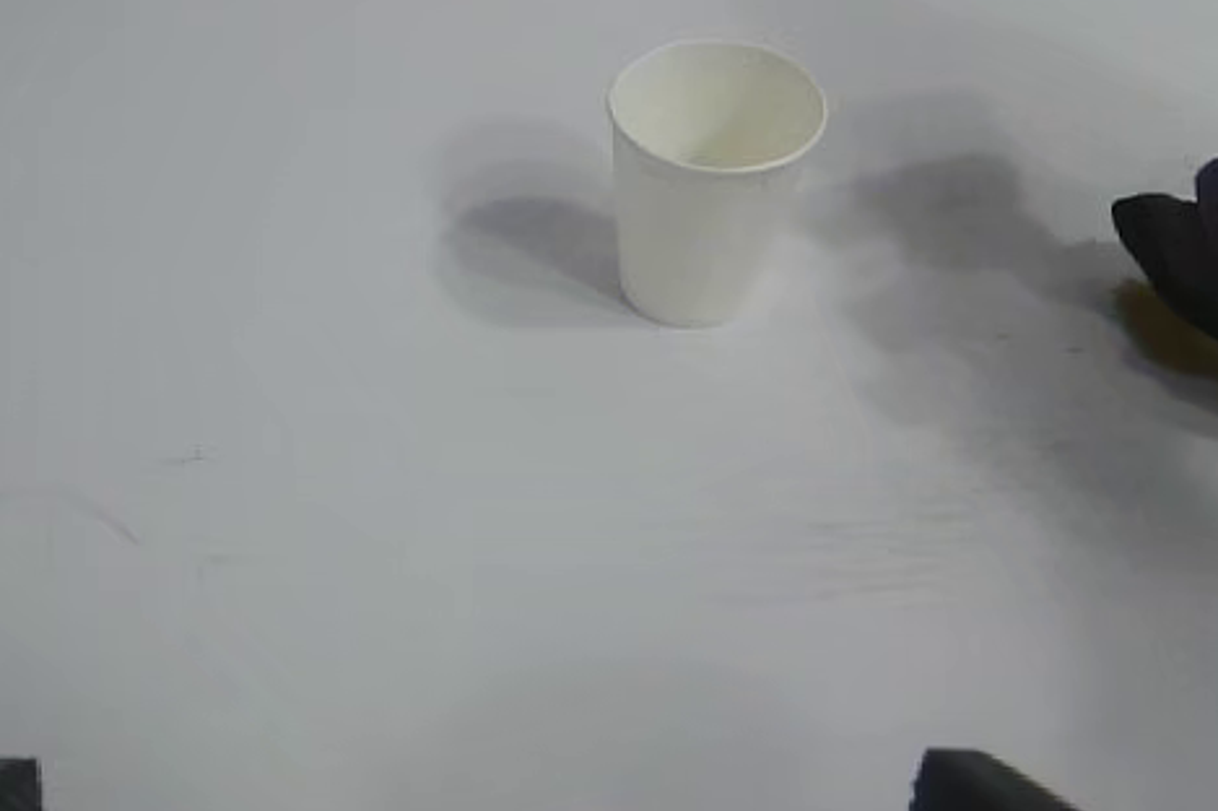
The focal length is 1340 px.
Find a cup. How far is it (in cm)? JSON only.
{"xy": [718, 123], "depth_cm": 49.2}
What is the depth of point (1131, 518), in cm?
45.1
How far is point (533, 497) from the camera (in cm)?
46.0
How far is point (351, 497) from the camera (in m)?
0.461
